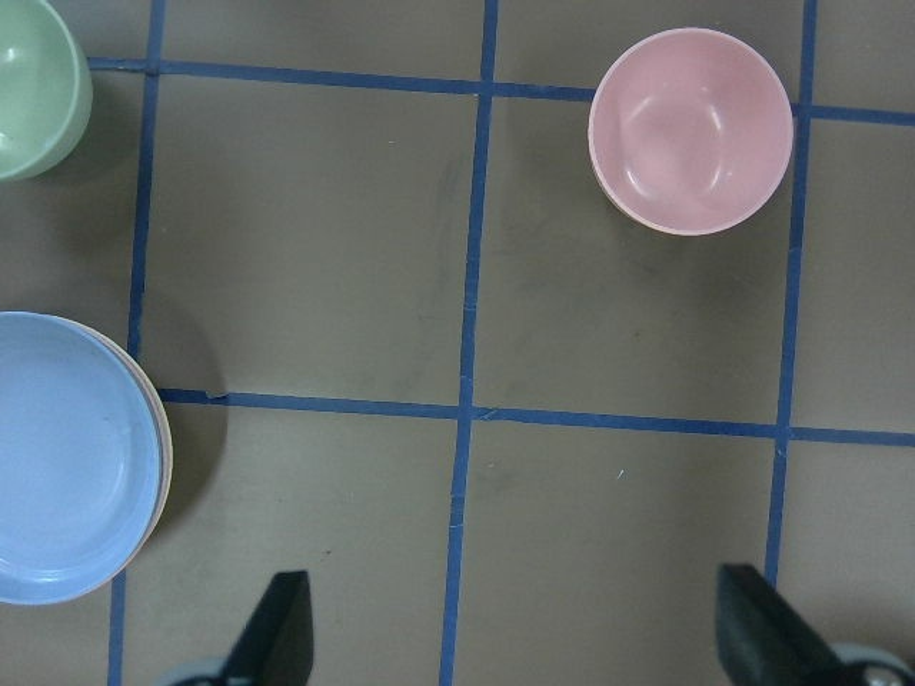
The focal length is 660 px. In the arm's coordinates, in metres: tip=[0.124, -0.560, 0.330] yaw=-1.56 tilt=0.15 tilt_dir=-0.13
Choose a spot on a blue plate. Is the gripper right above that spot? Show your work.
Blue plate: at (80, 442)
Spot straight below the gripper: (472, 442)
Gap right in the image: about -0.281 m
Gap up in the image: about 0.007 m
Image right, in the arm's axes = (cos(yaw), sin(yaw)) = (cos(-1.56), sin(-1.56)) = (0.011, -1.000)
Image up, in the arm's axes = (-sin(yaw), cos(yaw)) = (1.000, 0.011)
Move = gap right * image right + gap up * image up = -0.281 * (0.011, -1.000) + 0.007 * (1.000, 0.011) = (0.004, 0.281) m
New position = tip + move = (0.124, -0.560) + (0.004, 0.281) = (0.128, -0.279) m
Length of the move = sqrt(0.004^2 + 0.281^2) = 0.281 m
Lined up (within 0.02 m)? 0.281 >= 0.02, so no
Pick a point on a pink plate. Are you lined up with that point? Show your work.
Pink plate: at (691, 129)
Spot straight below the gripper: (472, 442)
Gap right in the image: about 0.161 m
Gap up in the image: about 0.223 m
Image right, in the arm's axes = (cos(yaw), sin(yaw)) = (cos(-1.56), sin(-1.56)) = (0.011, -1.000)
Image up, in the arm's axes = (-sin(yaw), cos(yaw)) = (1.000, 0.011)
Move = gap right * image right + gap up * image up = 0.161 * (0.011, -1.000) + 0.223 * (1.000, 0.011) = (0.225, -0.159) m
New position = tip + move = (0.124, -0.560) + (0.225, -0.159) = (0.349, -0.719) m
Length of the move = sqrt(0.225^2 + (-0.159)^2) = 0.276 m
Lined up (within 0.02 m)? 0.276 >= 0.02, so no
